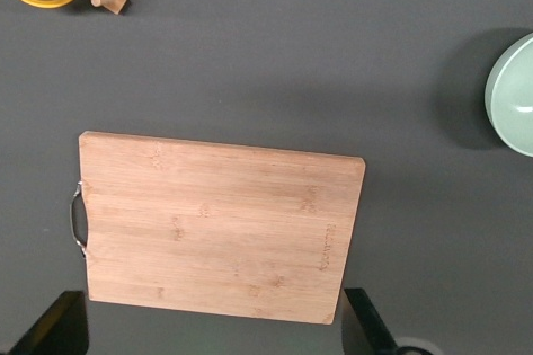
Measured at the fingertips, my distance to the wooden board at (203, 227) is 14.7 in.
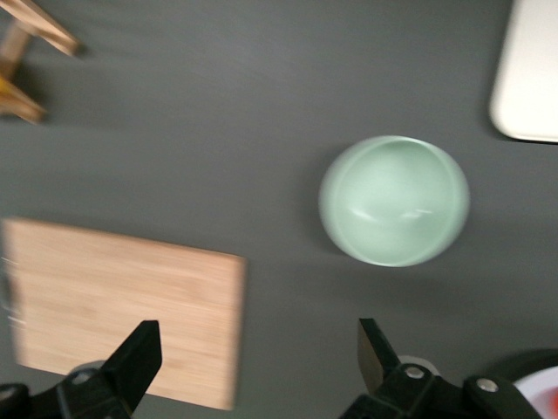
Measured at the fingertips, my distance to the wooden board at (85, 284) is 15.9 in.
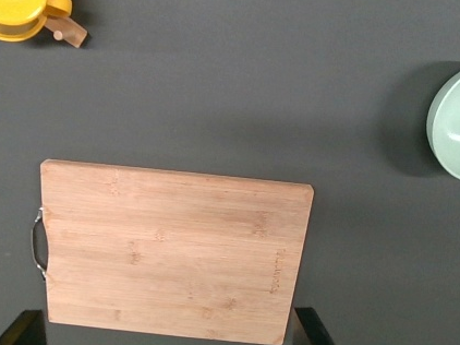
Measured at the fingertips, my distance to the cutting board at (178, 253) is 14.9 in.
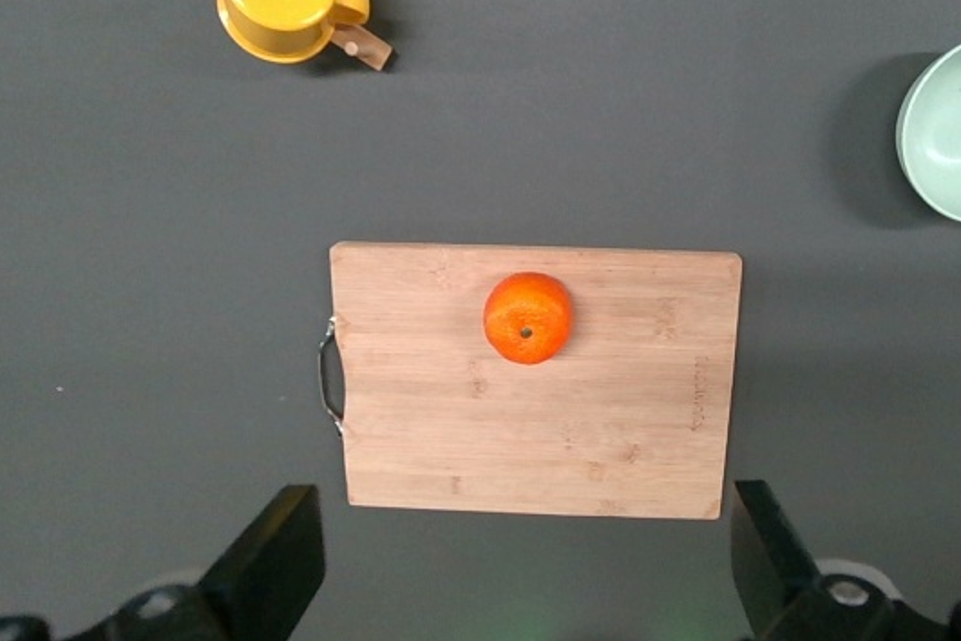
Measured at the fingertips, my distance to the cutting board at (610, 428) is 17.3 in.
